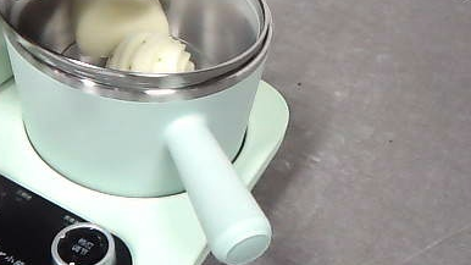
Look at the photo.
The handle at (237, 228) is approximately 0.026 m in width.
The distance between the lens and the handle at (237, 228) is 0.258 m.
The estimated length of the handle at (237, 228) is 0.086 m.
